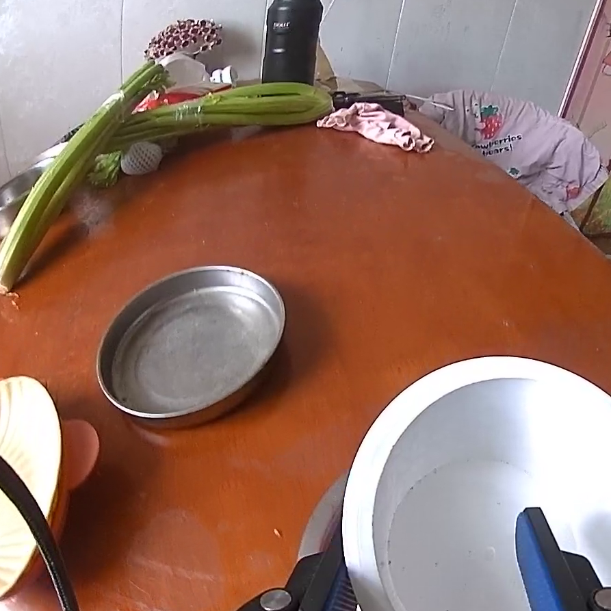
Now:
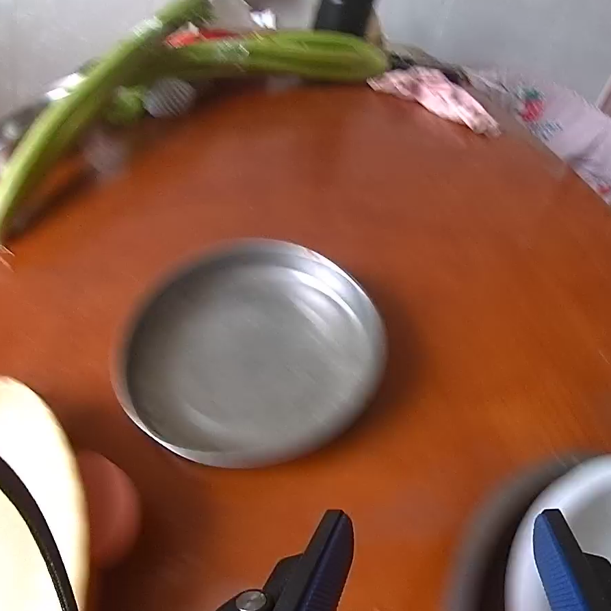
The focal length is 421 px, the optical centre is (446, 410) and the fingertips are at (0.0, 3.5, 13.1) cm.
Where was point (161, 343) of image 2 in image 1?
[131, 349]
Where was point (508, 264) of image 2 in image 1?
[419, 260]
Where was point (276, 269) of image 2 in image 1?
[218, 287]
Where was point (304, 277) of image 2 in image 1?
[239, 290]
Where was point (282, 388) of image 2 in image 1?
[214, 369]
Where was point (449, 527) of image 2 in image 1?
[336, 465]
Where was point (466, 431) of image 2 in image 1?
[361, 393]
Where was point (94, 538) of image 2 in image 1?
[66, 471]
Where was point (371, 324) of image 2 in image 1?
[280, 315]
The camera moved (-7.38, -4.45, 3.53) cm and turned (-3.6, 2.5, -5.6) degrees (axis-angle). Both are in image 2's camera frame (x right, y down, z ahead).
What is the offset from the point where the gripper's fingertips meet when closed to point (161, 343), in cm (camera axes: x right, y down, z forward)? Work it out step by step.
Same point in image 1: (131, 349)
Lens distortion: too large to triangulate
Estimated depth ≈ 18.9 cm
Right of the camera ≈ -15.5 cm
Down from the camera ≈ -3.6 cm
Offset = (right, down, depth) - fingertips = (-15.5, -3.6, 18.9) - (0.0, 3.5, 13.1) = (-15.5, -7.1, 5.8) cm
Between the fingers? no
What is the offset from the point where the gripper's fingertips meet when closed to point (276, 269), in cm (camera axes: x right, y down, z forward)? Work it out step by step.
Same point in image 1: (218, 287)
Lens distortion: too large to triangulate
Estimated depth ≈ 22.8 cm
Right of the camera ≈ -10.2 cm
Down from the camera ≈ -8.5 cm
Offset = (right, down, depth) - fingertips = (-10.2, -8.5, 22.8) - (0.0, 3.5, 13.1) = (-10.2, -12.0, 9.7) cm
Between the fingers? no
